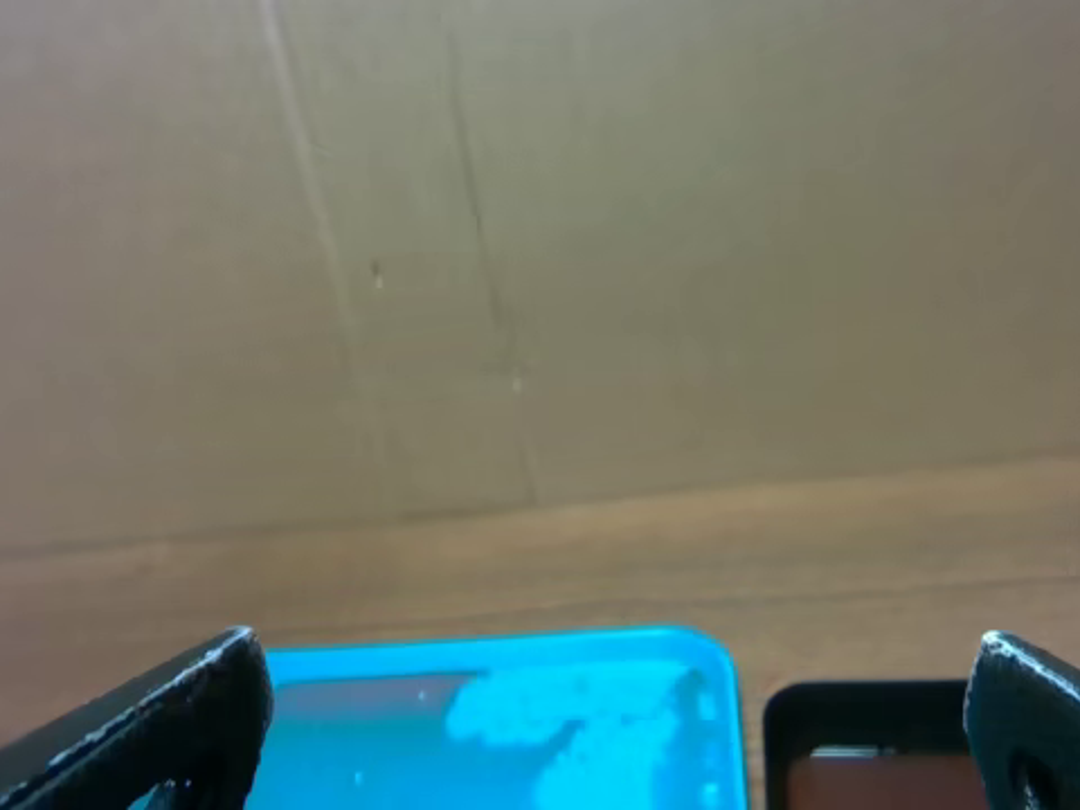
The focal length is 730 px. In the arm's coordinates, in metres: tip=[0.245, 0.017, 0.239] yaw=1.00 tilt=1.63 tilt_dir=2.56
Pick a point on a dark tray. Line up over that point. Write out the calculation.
Dark tray: pixel (869, 732)
Going straight down, the gripper lands: below the picture
Gap right in the picture ≈ 0.091 m
Gap up in the picture ≈ 0.206 m
Picture right, in the arm's axes = (cos(yaw), sin(yaw)) = (cos(1.00), sin(1.00)) = (0.540, 0.841)
Picture up, in the arm's axes = (-sin(yaw), cos(yaw)) = (-0.841, 0.540)
Move = gap right × picture right + gap up × picture up = 0.091 × (0.540, 0.841) + 0.206 × (-0.841, 0.540) = (-0.124, 0.188) m
New position = tip + move = (0.245, 0.017) + (-0.124, 0.188) = (0.121, 0.205) m
Distance to move = √((-0.124)² + 0.188²) = 0.225 m
Lined up to begin with (within 0.02 m)? 0.225 ≥ 0.02, so no
